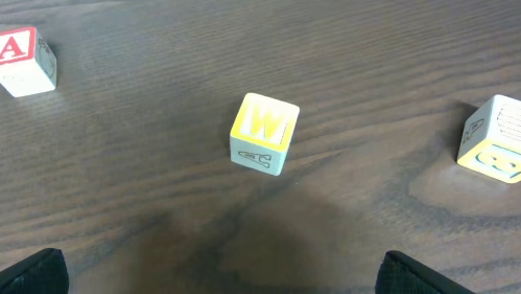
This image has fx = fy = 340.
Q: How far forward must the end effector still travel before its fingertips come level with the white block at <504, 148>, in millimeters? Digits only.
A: 79
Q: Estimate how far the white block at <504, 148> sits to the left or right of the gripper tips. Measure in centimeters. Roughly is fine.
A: right by 14
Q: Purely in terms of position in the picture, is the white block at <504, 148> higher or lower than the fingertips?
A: higher
